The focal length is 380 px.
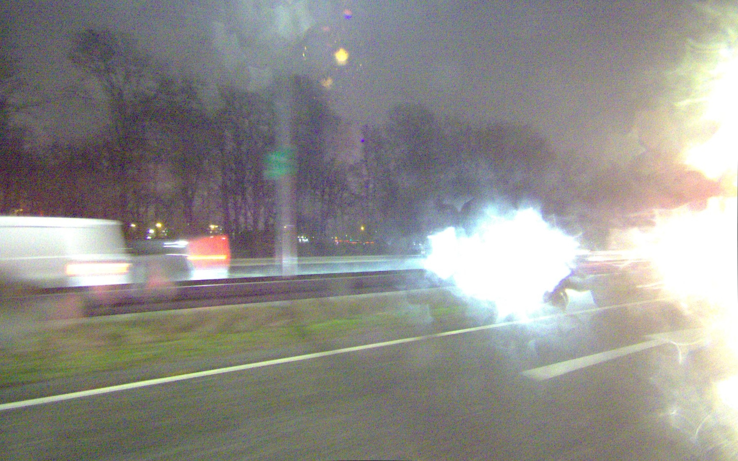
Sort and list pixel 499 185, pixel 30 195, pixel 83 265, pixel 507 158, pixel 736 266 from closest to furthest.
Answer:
pixel 83 265 < pixel 736 266 < pixel 30 195 < pixel 499 185 < pixel 507 158

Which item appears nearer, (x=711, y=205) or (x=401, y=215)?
(x=401, y=215)

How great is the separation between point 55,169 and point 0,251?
14373mm

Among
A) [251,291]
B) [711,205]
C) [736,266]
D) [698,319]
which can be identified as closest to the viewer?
[251,291]

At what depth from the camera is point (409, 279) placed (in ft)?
23.9

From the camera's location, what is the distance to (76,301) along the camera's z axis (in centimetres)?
466

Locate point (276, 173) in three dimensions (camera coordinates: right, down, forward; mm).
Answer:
(-1551, -942, 6179)

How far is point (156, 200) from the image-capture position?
18857mm

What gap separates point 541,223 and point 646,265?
20878mm

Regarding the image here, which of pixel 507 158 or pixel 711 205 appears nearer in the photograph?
pixel 507 158

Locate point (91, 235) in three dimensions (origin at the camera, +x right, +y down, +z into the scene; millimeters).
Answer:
(-5325, 38, 7193)

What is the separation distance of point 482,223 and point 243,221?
2236cm

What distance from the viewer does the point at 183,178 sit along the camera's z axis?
58.4ft

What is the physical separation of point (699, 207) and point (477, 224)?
5476cm

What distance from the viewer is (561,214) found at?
3168 cm

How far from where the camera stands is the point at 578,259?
11.3m

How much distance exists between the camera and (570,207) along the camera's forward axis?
30694mm

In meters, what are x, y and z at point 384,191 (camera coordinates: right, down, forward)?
(1.41, -4.24, 40.23)

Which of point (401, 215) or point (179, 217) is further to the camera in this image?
point (401, 215)

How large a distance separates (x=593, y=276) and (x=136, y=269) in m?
11.8

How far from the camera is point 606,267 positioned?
10.8 metres

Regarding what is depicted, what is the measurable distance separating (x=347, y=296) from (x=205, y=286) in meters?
2.48

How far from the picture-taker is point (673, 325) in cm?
609
